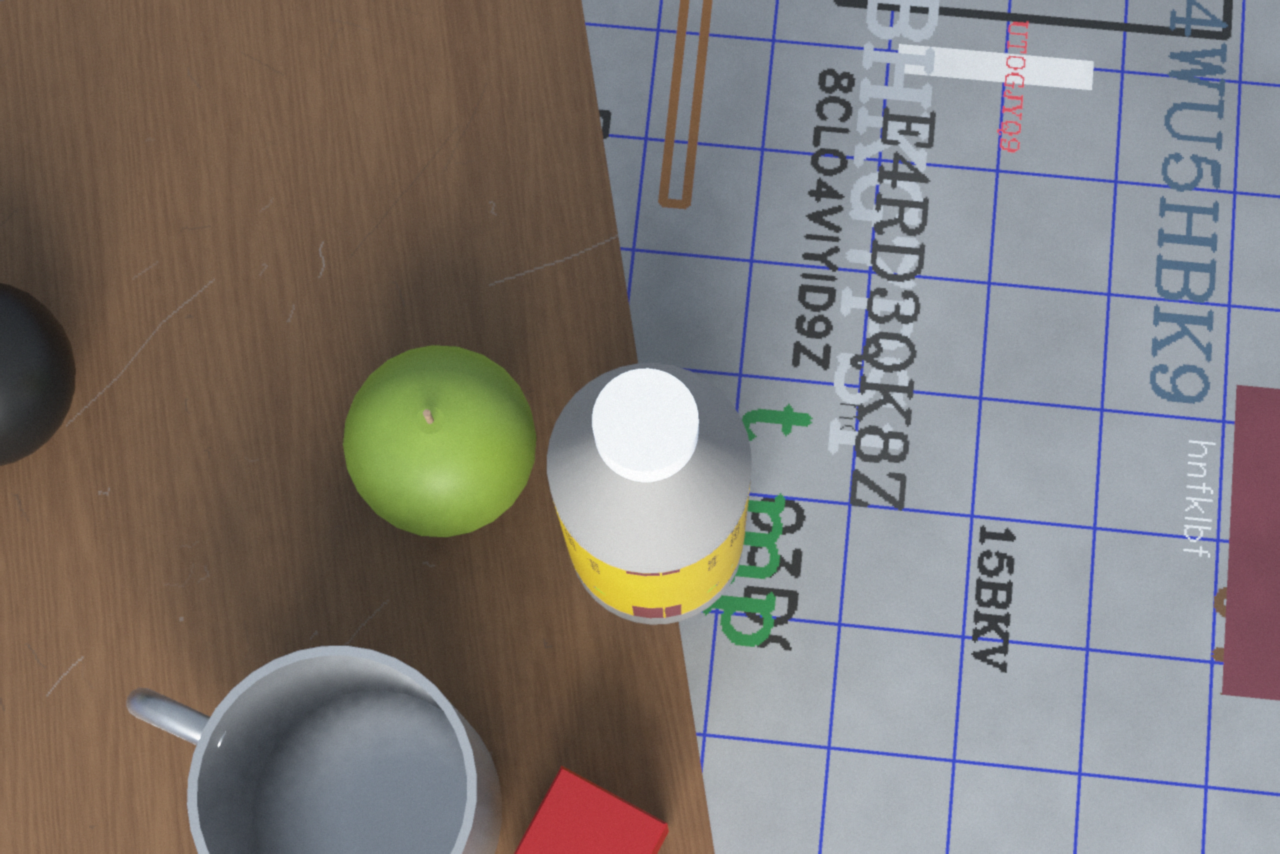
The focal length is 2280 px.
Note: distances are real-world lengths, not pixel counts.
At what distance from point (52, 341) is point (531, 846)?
0.792 feet

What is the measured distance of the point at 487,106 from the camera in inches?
33.72

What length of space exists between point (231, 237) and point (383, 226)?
0.186ft

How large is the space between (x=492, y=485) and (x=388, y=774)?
11.1 cm

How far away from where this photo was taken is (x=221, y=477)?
2.708 feet

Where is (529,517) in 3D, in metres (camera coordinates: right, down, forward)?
(-0.040, 0.033, 0.819)

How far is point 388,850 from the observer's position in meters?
0.789

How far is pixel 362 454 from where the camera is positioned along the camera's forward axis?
0.773m

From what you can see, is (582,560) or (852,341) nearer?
(582,560)

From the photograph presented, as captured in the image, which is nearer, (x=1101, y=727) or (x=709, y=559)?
(x=709, y=559)

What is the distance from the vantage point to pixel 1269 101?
850 mm

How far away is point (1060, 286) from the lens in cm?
83.5

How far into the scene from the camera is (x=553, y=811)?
748mm

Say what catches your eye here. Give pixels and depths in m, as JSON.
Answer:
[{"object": "mug", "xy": [333, 761], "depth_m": 0.796}]

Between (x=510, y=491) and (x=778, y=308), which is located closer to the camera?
(x=510, y=491)

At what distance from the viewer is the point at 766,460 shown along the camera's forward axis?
82.2cm

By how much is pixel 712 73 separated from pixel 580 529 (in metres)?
0.240

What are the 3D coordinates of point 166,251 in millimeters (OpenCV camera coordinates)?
(-176, -65, 846)
